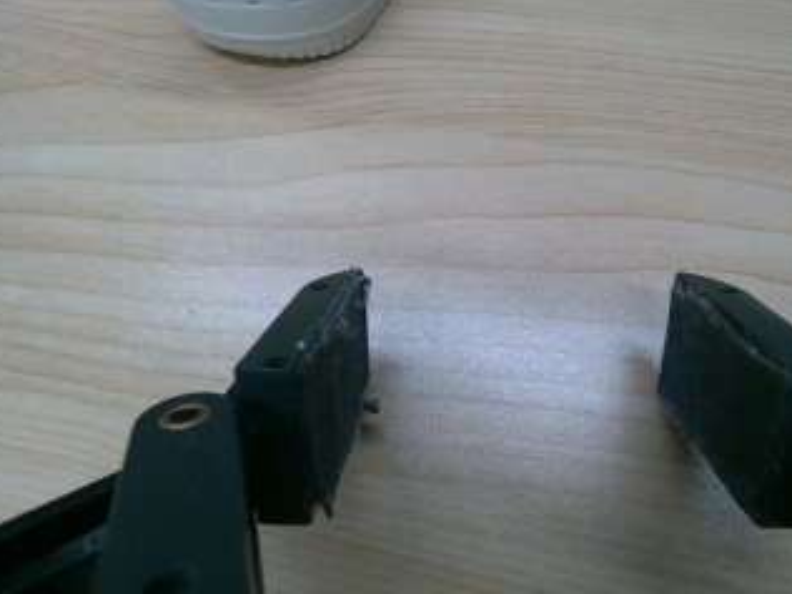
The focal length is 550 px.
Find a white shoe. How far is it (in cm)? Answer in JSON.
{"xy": [269, 23], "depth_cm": 13.8}
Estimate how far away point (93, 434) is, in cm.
10.1
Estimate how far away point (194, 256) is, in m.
0.120
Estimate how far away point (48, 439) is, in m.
0.101
